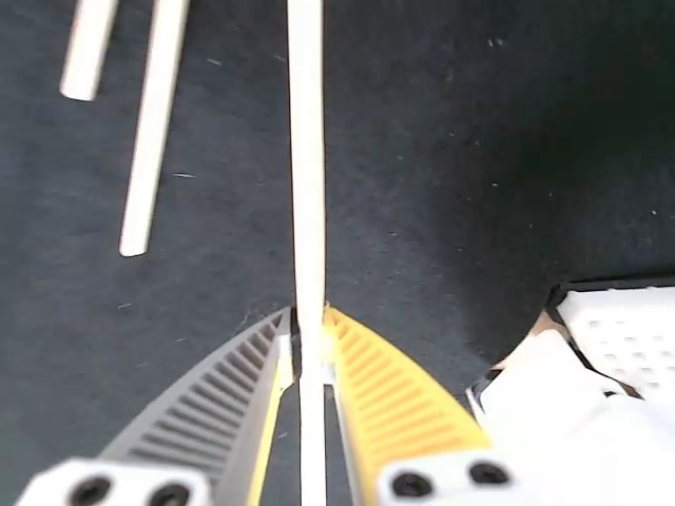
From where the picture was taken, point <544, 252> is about 19.0 centimeters away.
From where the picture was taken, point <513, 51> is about 16.2 centimeters away.
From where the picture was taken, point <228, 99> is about 17.3 centimeters away.
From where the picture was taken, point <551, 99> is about 16.7 centimeters away.
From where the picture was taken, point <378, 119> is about 17.3 centimeters away.
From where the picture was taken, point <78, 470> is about 7.1 centimeters away.
